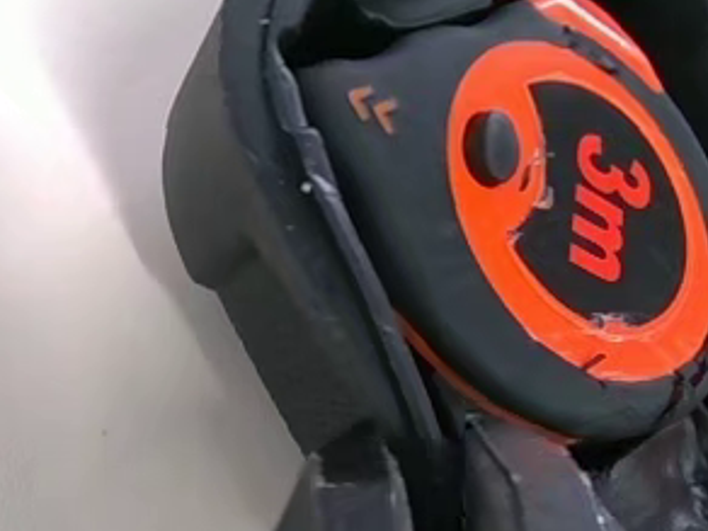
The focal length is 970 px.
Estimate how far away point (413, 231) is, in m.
0.099
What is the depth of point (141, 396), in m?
0.117
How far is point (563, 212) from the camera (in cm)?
11.2
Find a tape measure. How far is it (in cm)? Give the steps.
Pixel: (529, 187)
Opposite edges: (457, 28), (640, 433)
Span in the image = sqrt((640 - 457)**2 + (433 - 28)**2) = 444 px
True span ~ 5.2 cm
Depth = focal length * true span / span in the image = 970 * 5.2 / 444 = 11.4 cm
